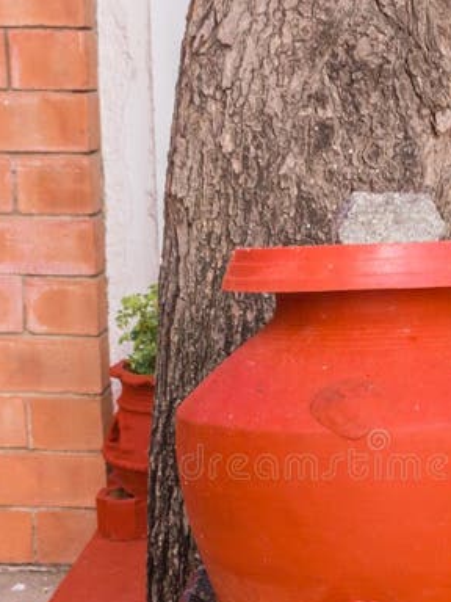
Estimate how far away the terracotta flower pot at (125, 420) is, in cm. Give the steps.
Endpoints: (126, 363), (116, 489)
Real size ~ 31.7 cm
Size in pixels = sqrt((126 - 116)**2 + (489 - 363)**2) = 126 px
Focal length ~ 1160 px
Distance from the camera = focal length * real size / size in pixels = 1160 * 31.7 / 126 = 291.8 cm
